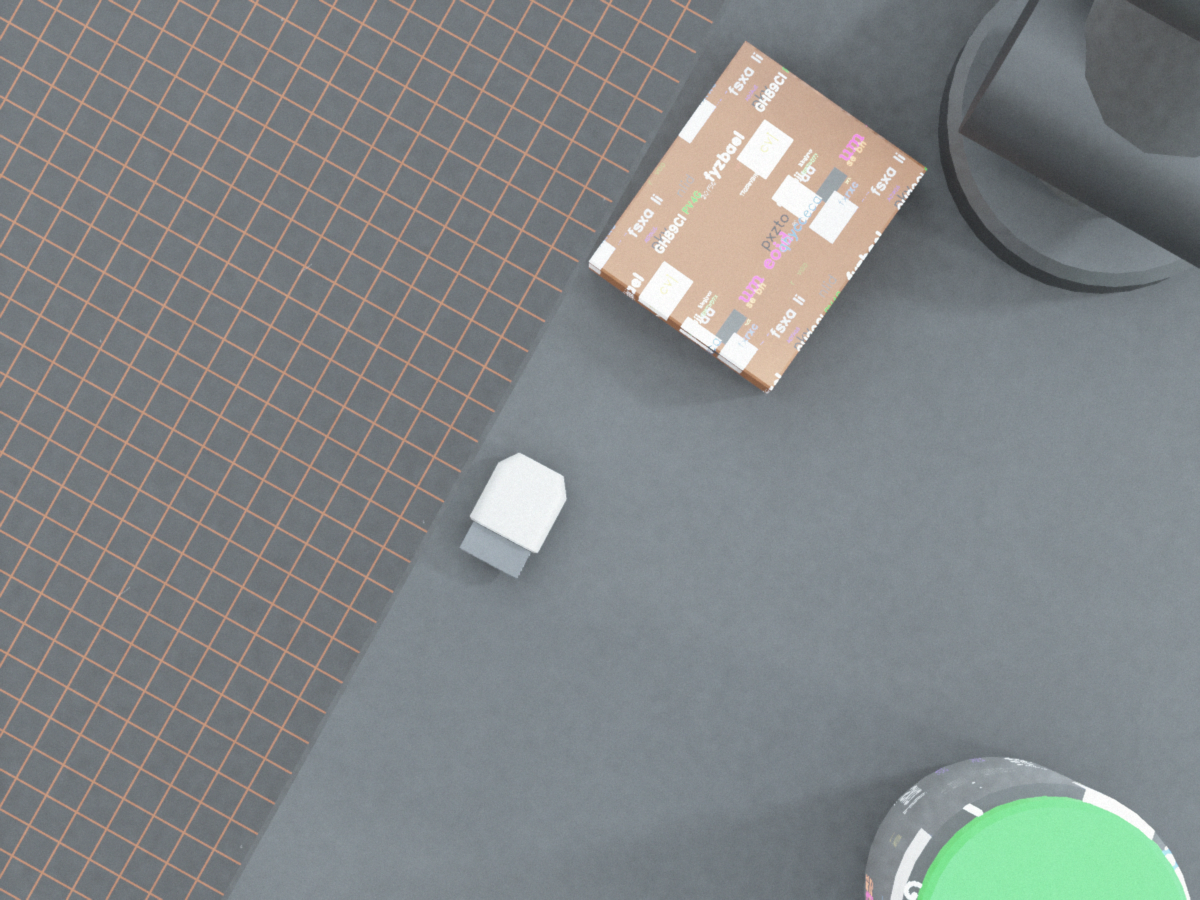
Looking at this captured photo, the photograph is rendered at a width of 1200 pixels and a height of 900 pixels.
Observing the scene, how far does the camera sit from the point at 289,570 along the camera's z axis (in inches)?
70.63

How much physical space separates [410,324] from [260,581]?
17.2 centimetres

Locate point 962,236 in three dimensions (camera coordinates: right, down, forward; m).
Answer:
(0.120, -0.071, 1.028)

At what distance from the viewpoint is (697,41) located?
180.4cm

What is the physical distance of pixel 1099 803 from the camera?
0.900 m

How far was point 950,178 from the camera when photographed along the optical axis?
3.325 ft

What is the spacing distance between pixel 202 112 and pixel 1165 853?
1033 millimetres

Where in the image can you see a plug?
(514,513)

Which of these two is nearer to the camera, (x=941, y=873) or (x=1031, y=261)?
(x=941, y=873)

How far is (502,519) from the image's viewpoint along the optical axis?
3.322 feet

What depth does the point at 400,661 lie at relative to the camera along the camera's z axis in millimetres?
1024

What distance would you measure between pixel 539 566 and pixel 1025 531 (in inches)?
6.33

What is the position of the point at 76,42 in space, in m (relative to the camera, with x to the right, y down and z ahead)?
(-0.304, -0.237, 1.804)

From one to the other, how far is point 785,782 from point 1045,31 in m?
0.275

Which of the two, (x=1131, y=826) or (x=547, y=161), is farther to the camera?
(x=547, y=161)

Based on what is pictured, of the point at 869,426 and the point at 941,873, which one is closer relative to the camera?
the point at 941,873

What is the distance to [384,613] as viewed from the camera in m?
1.025

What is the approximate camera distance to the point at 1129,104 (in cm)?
87.0
